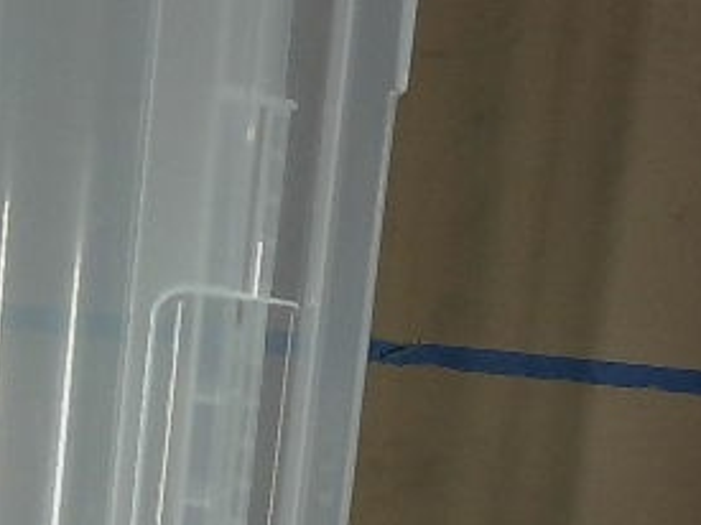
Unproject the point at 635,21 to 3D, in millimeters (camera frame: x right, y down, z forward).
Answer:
(111, -94, 473)

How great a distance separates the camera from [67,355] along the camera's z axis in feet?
1.525

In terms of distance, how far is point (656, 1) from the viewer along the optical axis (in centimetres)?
47.2

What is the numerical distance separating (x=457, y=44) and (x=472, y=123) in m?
0.031

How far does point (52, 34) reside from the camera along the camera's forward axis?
1.493 ft

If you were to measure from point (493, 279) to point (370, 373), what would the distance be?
6.2 centimetres

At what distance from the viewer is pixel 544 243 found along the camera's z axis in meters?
0.477

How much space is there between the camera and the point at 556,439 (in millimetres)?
483

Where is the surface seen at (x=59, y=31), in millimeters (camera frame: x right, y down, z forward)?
(-112, -89, 455)

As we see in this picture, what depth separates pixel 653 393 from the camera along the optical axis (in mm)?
484

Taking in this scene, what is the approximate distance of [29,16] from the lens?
0.454m

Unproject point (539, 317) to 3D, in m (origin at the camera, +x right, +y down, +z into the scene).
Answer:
(0.076, 0.022, 0.479)

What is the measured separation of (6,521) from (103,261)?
4.48 inches

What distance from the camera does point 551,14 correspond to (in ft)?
1.543

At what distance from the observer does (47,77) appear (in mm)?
456
